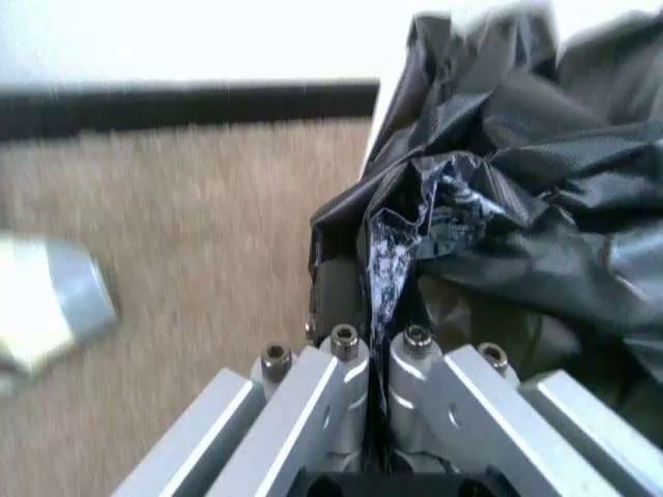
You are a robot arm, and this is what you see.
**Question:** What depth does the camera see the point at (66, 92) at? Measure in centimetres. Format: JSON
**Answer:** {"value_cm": 37.4}

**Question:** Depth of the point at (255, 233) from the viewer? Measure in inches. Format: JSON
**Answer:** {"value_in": 16.0}

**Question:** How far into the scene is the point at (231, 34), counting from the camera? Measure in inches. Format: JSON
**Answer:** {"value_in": 15.6}

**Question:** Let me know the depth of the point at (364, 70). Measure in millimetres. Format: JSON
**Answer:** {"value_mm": 490}

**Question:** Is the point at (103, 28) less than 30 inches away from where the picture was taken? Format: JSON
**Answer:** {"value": true}

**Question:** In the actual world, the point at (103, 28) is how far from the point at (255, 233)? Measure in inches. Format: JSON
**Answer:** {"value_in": 8.8}

